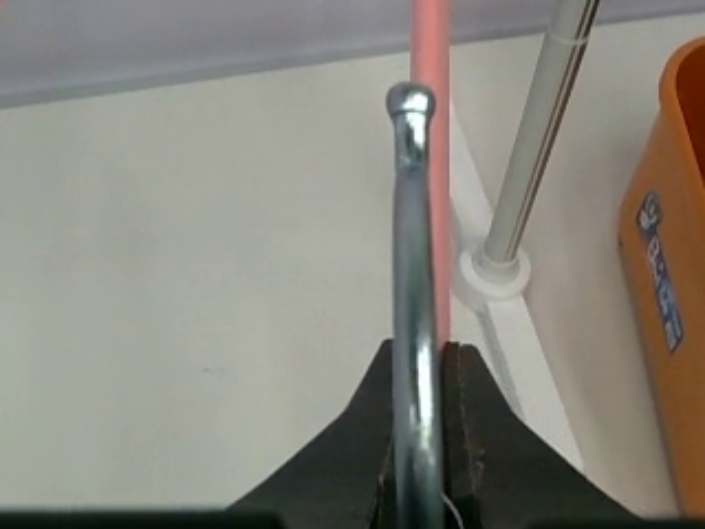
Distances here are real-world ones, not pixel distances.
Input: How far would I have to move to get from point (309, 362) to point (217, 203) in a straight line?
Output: It comes to 15.6 cm.
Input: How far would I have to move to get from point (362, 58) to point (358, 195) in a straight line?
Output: It comes to 16.4 cm.
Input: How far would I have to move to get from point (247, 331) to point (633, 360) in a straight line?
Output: It comes to 28.7 cm.
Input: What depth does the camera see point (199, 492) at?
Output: Close to 55.3 cm.
